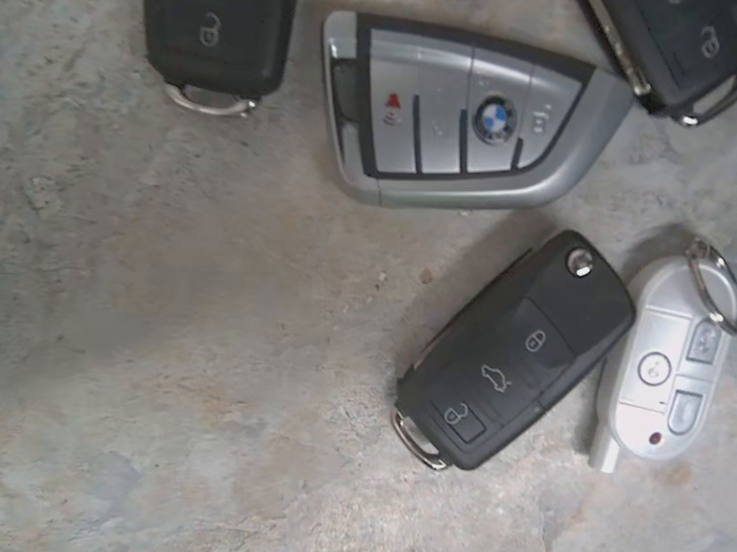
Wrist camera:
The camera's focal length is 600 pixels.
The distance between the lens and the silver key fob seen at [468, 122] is 6 inches.
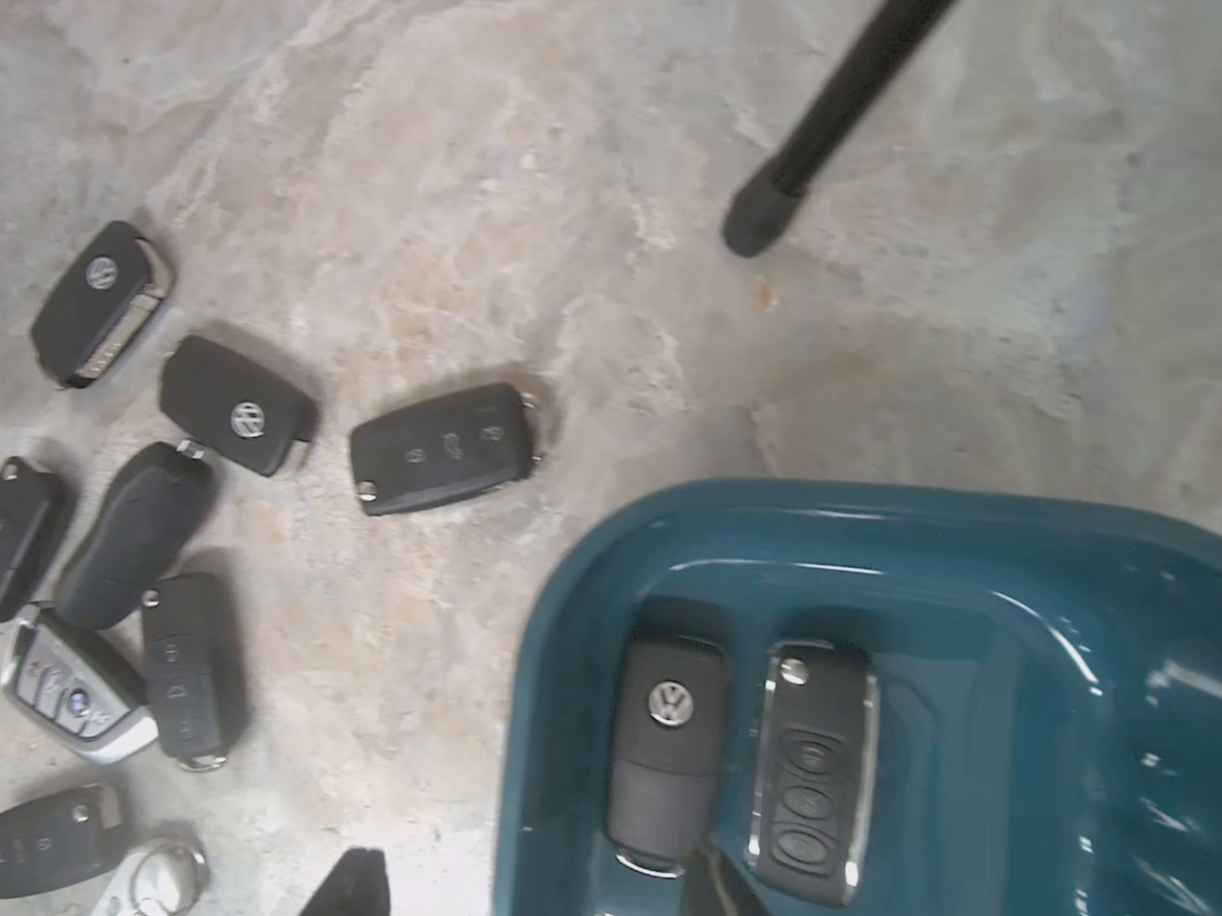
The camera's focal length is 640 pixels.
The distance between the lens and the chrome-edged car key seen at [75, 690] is 10 inches.
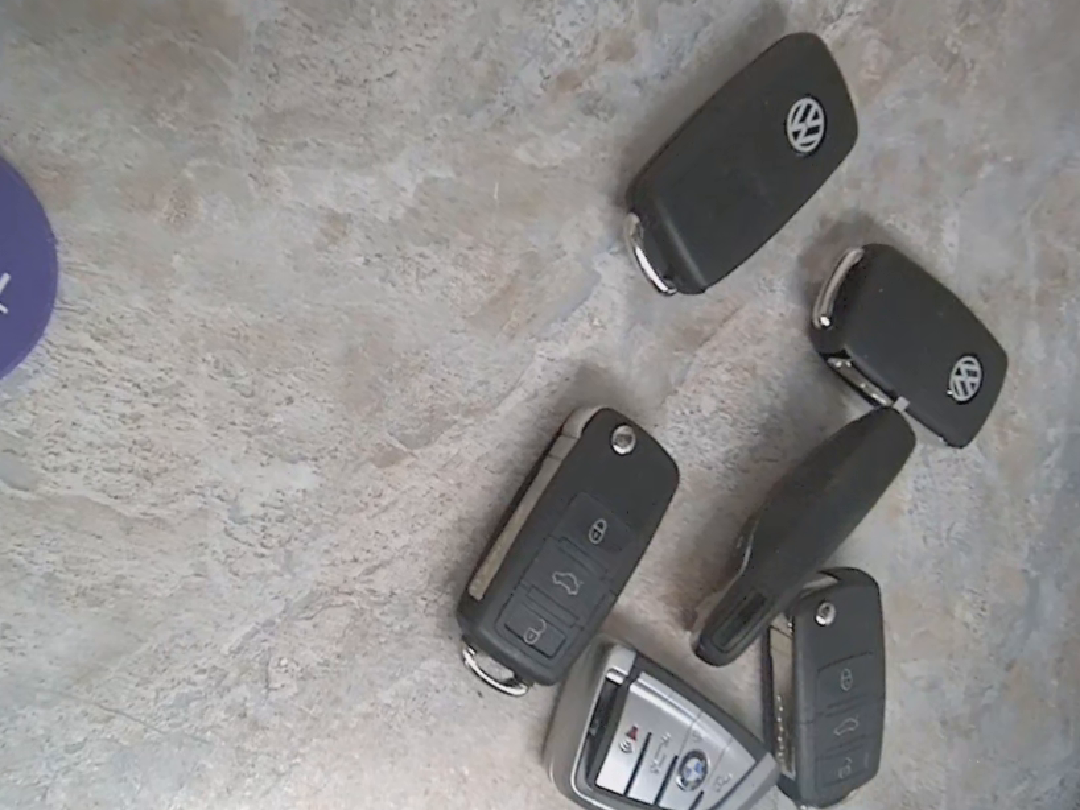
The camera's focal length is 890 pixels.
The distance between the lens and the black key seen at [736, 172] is 8 inches.
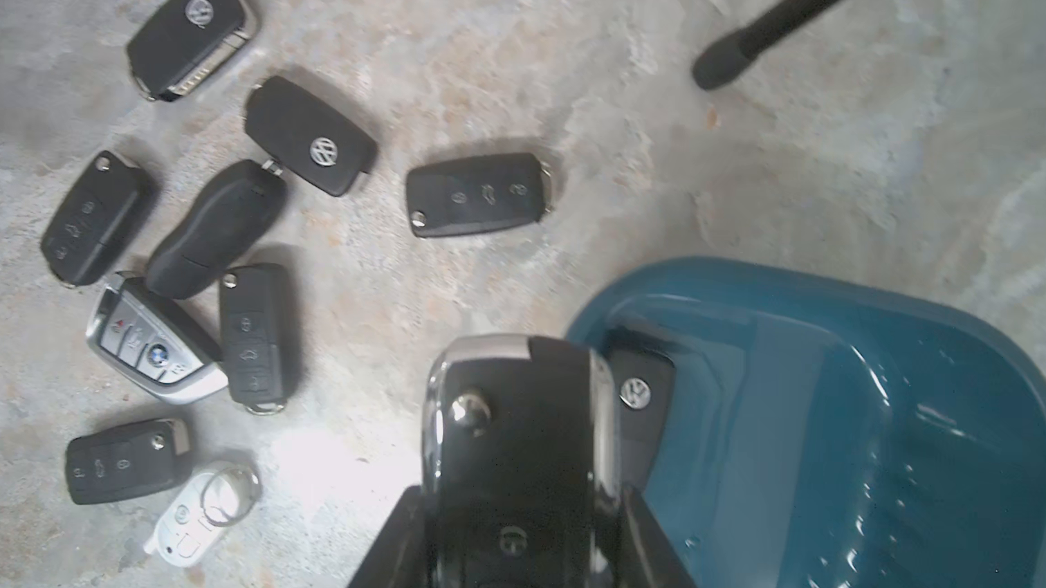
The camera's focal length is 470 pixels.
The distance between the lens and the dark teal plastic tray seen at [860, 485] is 8 inches.
